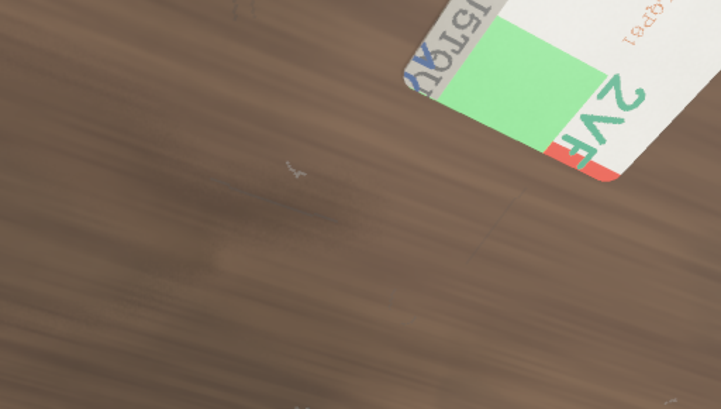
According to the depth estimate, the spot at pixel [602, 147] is 149 mm from the camera.
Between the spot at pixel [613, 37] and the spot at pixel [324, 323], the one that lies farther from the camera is the spot at pixel [324, 323].
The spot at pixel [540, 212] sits 159 mm from the camera.
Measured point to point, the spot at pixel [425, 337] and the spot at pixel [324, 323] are 27 mm apart.
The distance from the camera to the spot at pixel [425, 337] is 182 mm.
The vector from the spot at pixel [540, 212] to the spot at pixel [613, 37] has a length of 42 mm.
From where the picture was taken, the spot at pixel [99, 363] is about 180 mm away.
